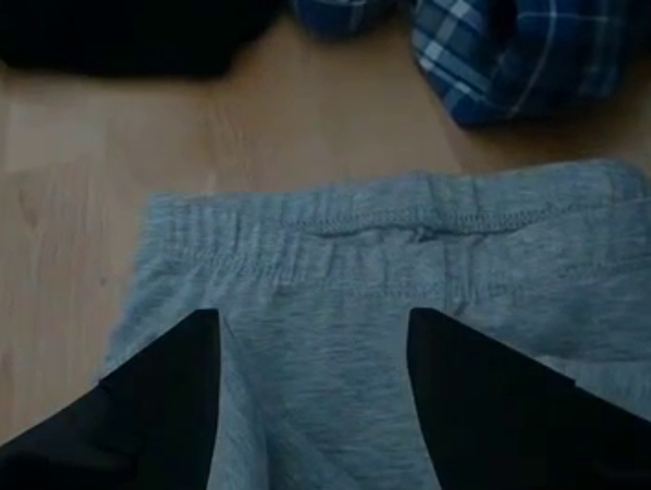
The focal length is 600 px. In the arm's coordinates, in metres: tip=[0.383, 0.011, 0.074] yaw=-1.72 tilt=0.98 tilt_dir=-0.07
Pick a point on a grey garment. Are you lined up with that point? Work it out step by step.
Grey garment: pixel (613, 271)
Spot straight below the gripper: (324, 444)
Offset right in the image ~ 0.090 m
Offset up in the image ~ 0.045 m
Image right, in the arm's axes = (cos(yaw), sin(yaw)) = (cos(-1.72), sin(-1.72)) = (-0.149, -0.989)
Image up, in the arm's axes = (-sin(yaw), cos(yaw)) = (0.989, -0.149)
Move = offset right * image right + offset up * image up = 0.090 * (-0.149, -0.989) + 0.045 * (0.989, -0.149) = (0.031, -0.096) m
Target = tip + move = (0.383, 0.011) + (0.031, -0.096) = (0.414, -0.085) m
Distance to move = sqrt(0.031**2 + (-0.096)**2) = 0.101 m
Lined up (within 0.02 m)? 0.101 >= 0.02, so no
